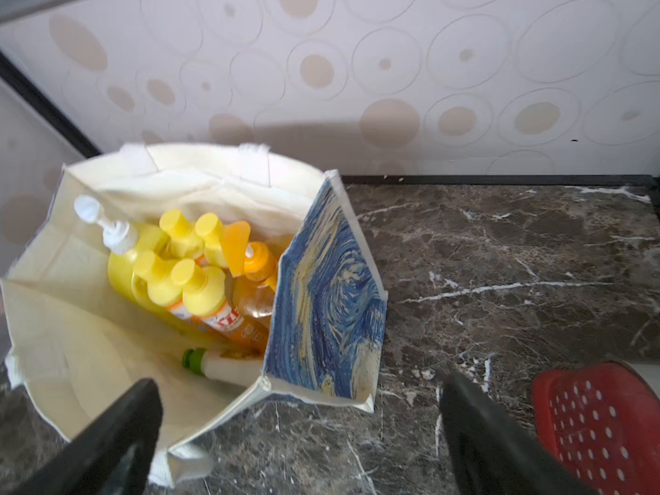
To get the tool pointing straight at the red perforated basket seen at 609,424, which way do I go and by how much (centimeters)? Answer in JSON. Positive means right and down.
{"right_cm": 23.3, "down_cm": 15.1}
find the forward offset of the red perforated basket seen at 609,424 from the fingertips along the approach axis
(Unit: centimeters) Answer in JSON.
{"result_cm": 8.4}
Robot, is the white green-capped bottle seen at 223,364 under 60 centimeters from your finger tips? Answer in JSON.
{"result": true}
